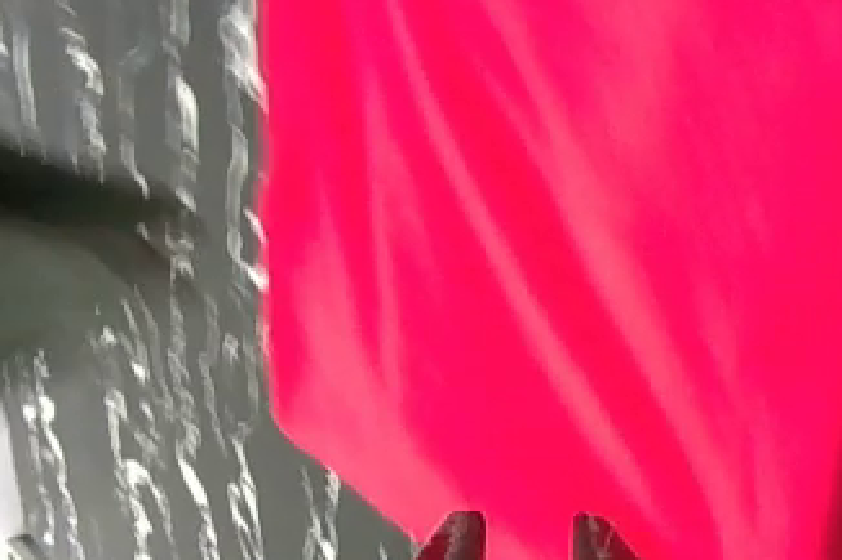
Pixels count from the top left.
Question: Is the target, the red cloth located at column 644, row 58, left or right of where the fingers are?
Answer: Right

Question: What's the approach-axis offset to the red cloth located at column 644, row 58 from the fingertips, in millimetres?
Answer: About 113 mm

